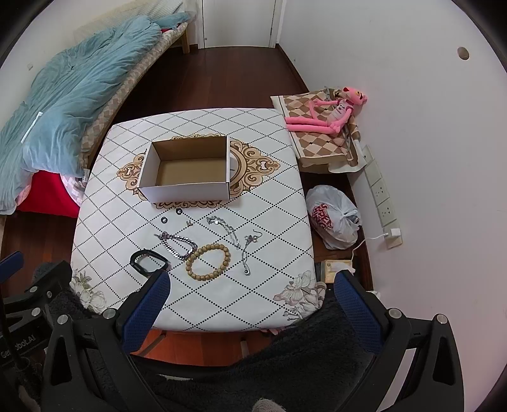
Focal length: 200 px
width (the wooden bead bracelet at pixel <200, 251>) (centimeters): 6.2
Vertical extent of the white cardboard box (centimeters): 7.0
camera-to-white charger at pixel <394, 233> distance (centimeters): 54.0
